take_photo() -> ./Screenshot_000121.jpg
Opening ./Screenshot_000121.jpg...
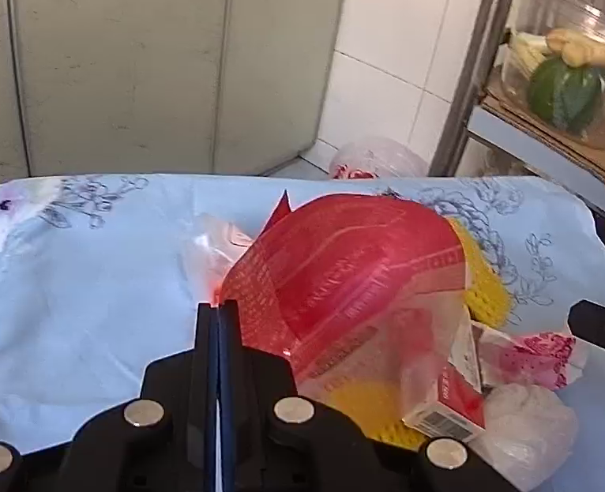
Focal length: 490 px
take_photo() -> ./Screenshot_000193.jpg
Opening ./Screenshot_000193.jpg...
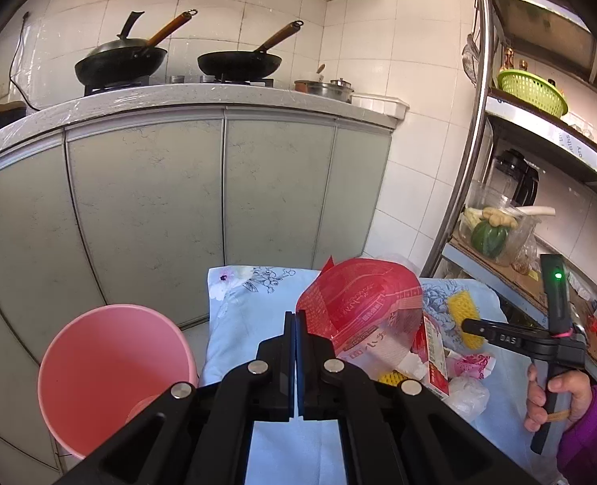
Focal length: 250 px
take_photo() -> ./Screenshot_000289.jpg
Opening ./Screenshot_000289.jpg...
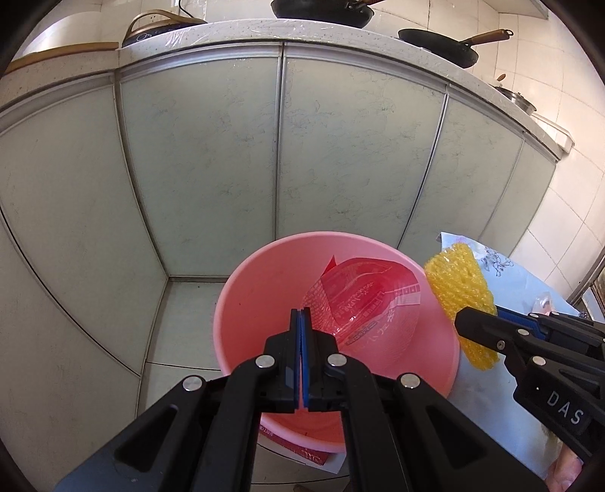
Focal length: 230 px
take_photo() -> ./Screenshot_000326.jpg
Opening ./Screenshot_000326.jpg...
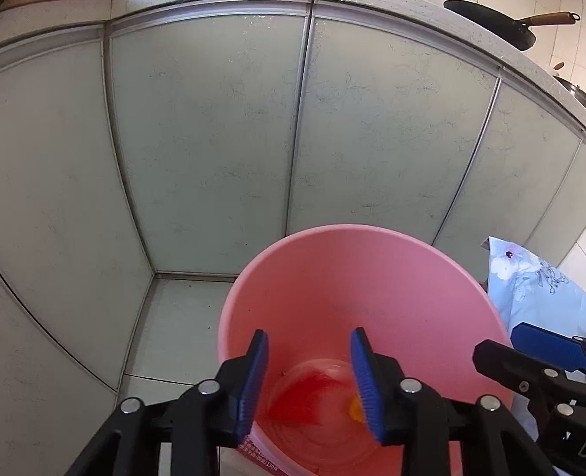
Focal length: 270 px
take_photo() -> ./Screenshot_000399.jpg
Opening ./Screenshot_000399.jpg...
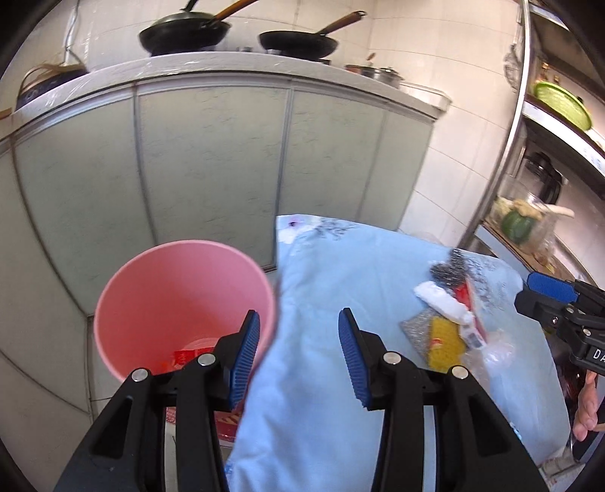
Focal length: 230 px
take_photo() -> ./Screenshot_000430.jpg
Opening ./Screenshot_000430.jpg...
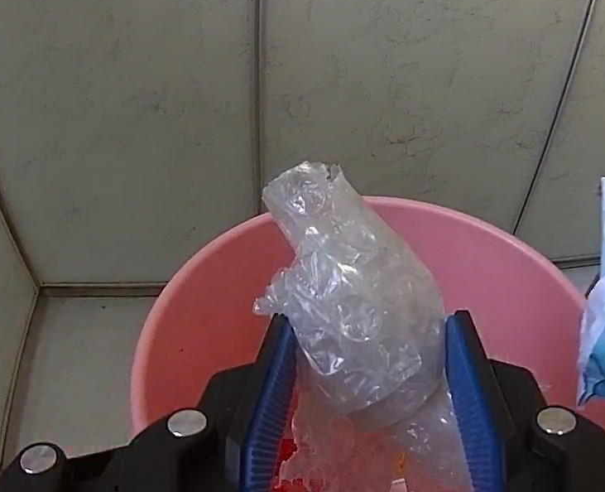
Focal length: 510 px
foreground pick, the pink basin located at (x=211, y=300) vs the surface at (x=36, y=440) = the pink basin located at (x=211, y=300)
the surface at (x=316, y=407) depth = 124 millimetres
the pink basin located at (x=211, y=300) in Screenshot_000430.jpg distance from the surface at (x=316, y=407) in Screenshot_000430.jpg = 148 millimetres
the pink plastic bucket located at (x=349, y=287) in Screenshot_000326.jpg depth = 276 millimetres
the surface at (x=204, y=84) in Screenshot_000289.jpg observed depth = 351 millimetres
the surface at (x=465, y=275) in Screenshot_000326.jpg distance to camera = 209 millimetres
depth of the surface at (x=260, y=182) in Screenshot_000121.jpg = 378 millimetres
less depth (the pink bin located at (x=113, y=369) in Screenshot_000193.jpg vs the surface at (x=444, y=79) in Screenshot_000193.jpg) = the pink bin located at (x=113, y=369) in Screenshot_000193.jpg
